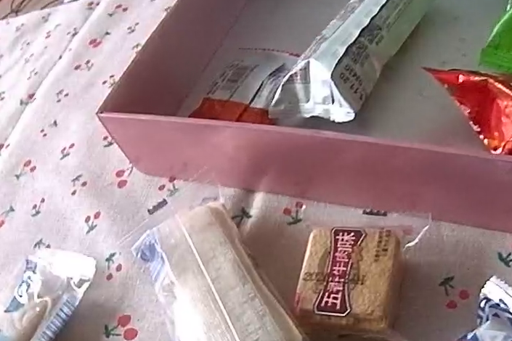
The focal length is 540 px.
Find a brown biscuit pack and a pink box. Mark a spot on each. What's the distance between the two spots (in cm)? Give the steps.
Brown biscuit pack: at (350, 283), depth ≈ 19.2 cm
Pink box: at (415, 174), depth ≈ 19.8 cm
Offset in the image plane ≈ 4.7 cm
Depth offset = 19.8 - 19.2 = 0.6 cm
Straight-line distance = √(offset in the image plane² + depth offset²) = √(4.7² + 0.6²) = 4.7 cm
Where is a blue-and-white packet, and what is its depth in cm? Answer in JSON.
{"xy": [510, 337], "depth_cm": 16.7}
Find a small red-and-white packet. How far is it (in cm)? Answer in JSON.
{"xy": [237, 87], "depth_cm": 26.7}
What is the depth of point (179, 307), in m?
0.199
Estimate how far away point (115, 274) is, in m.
0.240
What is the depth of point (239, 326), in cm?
18.0
